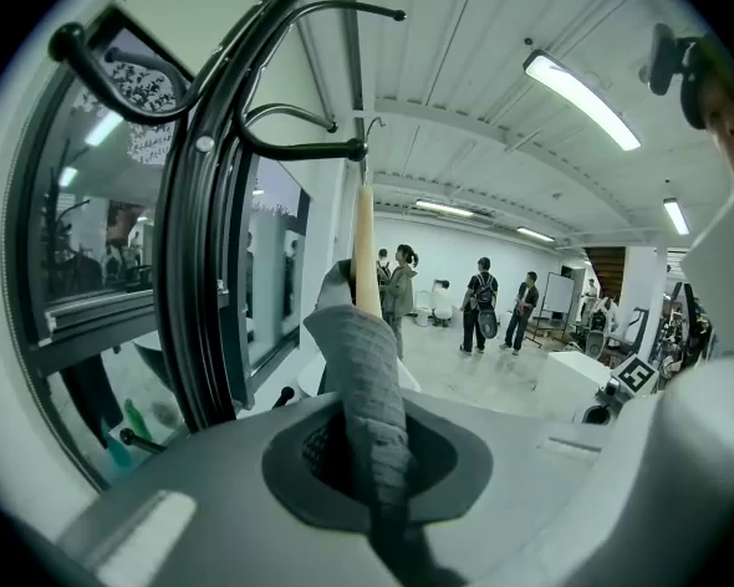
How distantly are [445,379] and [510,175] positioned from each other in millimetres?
2968

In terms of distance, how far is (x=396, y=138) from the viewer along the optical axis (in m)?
1.891

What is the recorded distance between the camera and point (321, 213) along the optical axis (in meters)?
1.448

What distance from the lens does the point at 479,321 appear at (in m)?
2.688

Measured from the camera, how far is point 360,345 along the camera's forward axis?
3.22 inches

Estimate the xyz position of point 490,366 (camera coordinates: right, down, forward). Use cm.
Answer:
(182.4, 107.0, 234.9)

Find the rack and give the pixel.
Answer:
[210,218]

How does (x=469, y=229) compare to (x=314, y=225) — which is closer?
(x=314, y=225)

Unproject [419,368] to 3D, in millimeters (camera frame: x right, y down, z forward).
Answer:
(682, 976, 2269)

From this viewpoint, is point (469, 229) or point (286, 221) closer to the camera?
point (286, 221)

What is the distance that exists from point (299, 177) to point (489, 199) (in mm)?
3427

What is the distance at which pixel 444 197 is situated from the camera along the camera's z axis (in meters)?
2.938

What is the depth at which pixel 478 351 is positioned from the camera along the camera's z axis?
2.865m

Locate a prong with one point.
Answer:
[305,148]

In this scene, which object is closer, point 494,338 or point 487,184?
point 487,184

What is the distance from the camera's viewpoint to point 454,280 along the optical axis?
13.568ft

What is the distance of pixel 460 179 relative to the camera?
2582 mm

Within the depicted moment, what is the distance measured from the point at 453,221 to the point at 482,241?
2.769ft

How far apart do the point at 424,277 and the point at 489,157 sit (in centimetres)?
276.6

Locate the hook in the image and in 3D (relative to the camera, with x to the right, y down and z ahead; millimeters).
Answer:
[357,148], at (-9, -126, 141)
